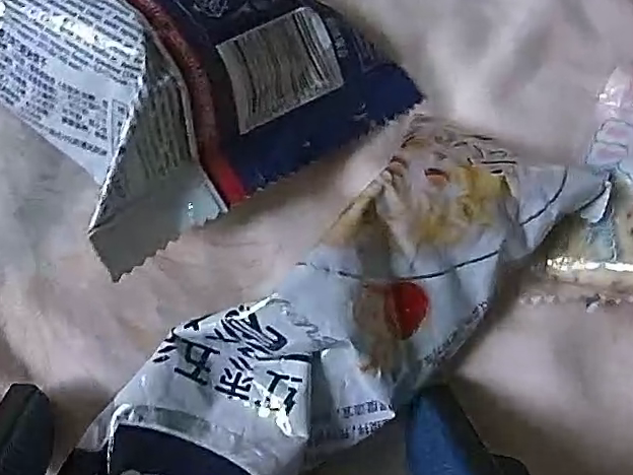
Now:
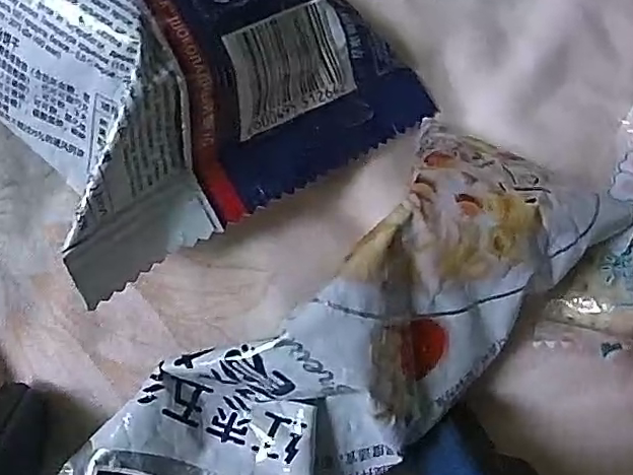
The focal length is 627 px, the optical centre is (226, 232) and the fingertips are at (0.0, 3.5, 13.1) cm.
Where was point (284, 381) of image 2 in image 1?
[277, 335]
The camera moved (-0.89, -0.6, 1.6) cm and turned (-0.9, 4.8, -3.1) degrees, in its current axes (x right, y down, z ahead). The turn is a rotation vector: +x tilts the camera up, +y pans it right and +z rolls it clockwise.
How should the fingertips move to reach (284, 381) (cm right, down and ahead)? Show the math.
In image 1: (277, 335)
Lens distortion: small
Corrected for the turn = (277, 335) rotated by (0.9, -4.8, 3.1) degrees = (219, 326)
Disparity in x = 219 - 284 = -65 px
Pixels from centre = 219 - 226 = -7 px
Depth = (focal length * move right - pixels from centre * move ahead) / disparity = (627 * (-0.89) - (-7) * 1.6) / (-65) = (-558.03 - (-11.2)) / (-65) = -546.83 / (-65) = 8.4 cm
Right of the camera = (x - centre x) * depth / focal length = (284 - 226) * 8.4 / 627 = 0.8 cm
Down from the camera = (y - centre y) * depth / focal length = (381 - 232) * 8.4 / 627 = 2.0 cm
From the fingertips = (right, down, depth) - fingertips = (0.8, 2.0, 8.4) - (0.0, 3.5, 13.1) = (0.8, -1.5, -4.7) cm
Would closing now pinch that exact spot? no
